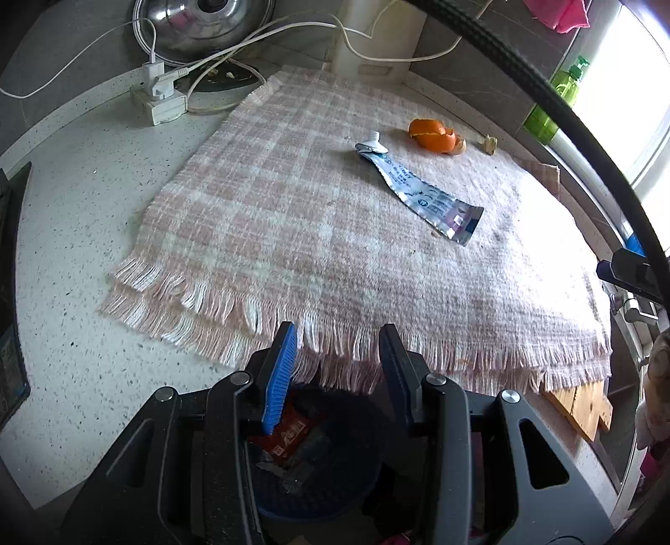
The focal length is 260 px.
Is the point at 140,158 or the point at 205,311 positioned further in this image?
the point at 140,158

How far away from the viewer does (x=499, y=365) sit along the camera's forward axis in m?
0.175

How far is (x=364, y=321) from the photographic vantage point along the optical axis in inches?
7.10

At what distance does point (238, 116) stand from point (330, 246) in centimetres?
22.4

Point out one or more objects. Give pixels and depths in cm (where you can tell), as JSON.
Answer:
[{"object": "wooden board", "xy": [582, 402]}, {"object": "green bottle", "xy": [541, 125]}, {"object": "blue bin", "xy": [318, 469]}, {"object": "red wrapper", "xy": [287, 432]}, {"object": "flattened blue tube", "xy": [423, 194], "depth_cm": 26.3}, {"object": "steel lid", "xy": [201, 21]}]

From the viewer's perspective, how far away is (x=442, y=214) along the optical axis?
24.6cm

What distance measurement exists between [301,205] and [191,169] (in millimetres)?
117

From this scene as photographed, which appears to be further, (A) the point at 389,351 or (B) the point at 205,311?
(B) the point at 205,311

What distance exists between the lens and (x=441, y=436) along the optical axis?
5.1 centimetres

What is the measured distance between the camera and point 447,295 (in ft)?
0.651

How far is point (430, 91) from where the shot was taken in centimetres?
50.5

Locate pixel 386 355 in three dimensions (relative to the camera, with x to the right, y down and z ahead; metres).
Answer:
(0.021, 0.035, 0.100)

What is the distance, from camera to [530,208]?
323 millimetres

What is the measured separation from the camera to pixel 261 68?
1.350ft

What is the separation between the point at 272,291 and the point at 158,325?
0.085 meters

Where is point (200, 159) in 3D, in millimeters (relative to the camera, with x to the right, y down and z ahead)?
(-134, -109, 219)

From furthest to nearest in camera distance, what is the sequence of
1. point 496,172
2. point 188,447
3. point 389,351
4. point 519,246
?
point 496,172, point 519,246, point 389,351, point 188,447

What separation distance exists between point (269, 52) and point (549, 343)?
2.406 feet
